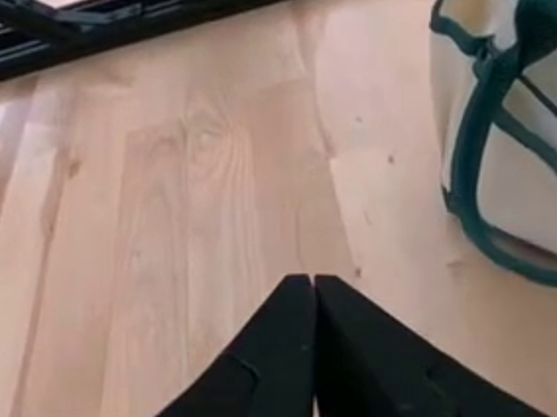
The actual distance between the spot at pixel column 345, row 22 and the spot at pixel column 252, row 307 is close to 11 in.
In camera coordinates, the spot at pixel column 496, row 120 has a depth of 10 in.
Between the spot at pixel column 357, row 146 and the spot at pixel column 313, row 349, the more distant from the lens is the spot at pixel column 357, row 146.
